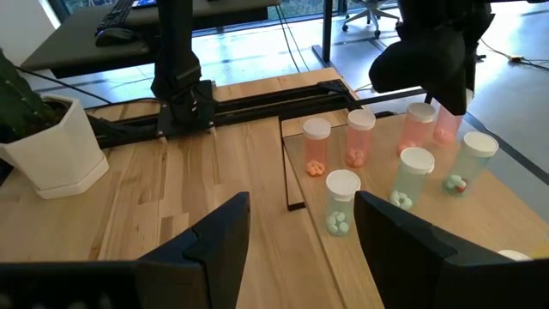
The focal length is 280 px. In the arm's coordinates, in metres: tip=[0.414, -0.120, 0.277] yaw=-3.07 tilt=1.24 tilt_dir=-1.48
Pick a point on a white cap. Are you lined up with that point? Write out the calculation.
White cap: pixel (341, 179)
Spot straight below the gripper: below the image
Offset right in the image ≈ 0.034 m
Offset up in the image ≈ 0.081 m
Image right, in the arm's axes = (cos(yaw), sin(yaw)) = (cos(-3.07), sin(-3.07)) = (-0.997, -0.072)
Image up, in the arm's axes = (-sin(yaw), cos(yaw)) = (0.072, -0.997)
Move = offset right × image right + offset up × image up = 0.034 × (-0.997, -0.072) + 0.081 × (0.072, -0.997) = (-0.028, -0.083) m
New position = tip + move = (0.414, -0.120) + (-0.028, -0.083) = (0.386, -0.203) m
Length of the move = √((-0.028)² + (-0.083)²) = 0.088 m
Lined up (within 0.02 m)? 0.088 ≥ 0.02, so no
